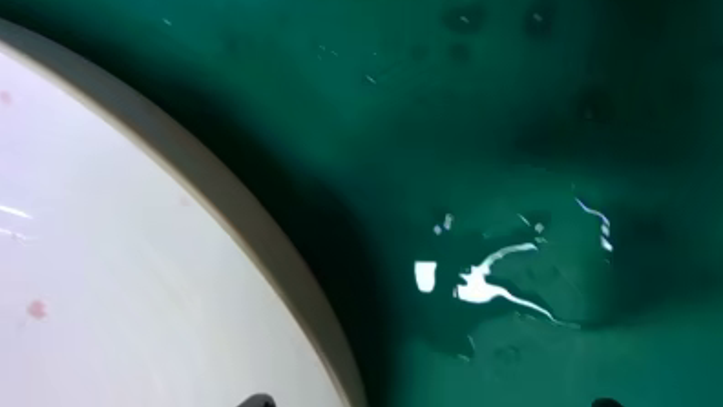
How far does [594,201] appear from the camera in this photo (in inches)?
3.66

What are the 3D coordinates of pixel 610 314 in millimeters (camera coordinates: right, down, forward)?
(44, 20, 101)

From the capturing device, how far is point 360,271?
114 millimetres

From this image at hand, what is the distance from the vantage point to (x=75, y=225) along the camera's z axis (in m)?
0.12

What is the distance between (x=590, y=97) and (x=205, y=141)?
0.223 feet

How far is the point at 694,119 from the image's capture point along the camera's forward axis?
8.2 centimetres

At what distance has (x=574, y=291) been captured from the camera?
101 mm

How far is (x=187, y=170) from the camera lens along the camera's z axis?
105mm

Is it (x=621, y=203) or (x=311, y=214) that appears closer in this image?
(x=621, y=203)

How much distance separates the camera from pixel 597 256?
0.10 m

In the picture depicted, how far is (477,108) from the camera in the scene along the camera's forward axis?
0.304 ft

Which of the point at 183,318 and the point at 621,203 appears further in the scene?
the point at 183,318

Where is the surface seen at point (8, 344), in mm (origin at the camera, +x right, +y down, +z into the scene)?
(-81, 33, 147)

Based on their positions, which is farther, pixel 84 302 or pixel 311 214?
pixel 84 302

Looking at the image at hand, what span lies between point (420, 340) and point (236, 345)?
3.6cm

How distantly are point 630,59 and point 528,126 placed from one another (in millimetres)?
18

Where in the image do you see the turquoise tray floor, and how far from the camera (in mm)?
(618, 123), 86 mm

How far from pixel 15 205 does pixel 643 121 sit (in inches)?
4.71
